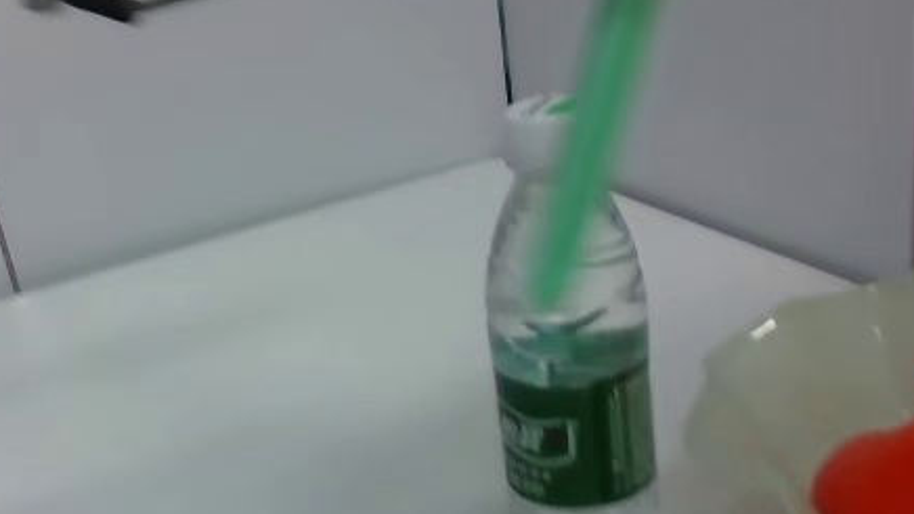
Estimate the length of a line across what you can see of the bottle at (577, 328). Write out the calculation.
Real span ≈ 5.6 cm
Endpoints: (491, 337), (646, 322)
Apparent span = √((646 - 491)² + (337 - 322)²) = 156 px
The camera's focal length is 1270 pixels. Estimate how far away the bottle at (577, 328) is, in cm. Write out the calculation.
Depth = focal length · real span / apparent span = 1270 · 5.6 / 156 = 45.6 cm
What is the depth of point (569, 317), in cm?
45.8
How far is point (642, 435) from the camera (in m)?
0.485
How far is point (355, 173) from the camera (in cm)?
96.5
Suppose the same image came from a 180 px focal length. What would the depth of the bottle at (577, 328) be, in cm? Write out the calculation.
Depth = focal length · real span / apparent span = 180 · 5.6 / 156 = 6.5 cm
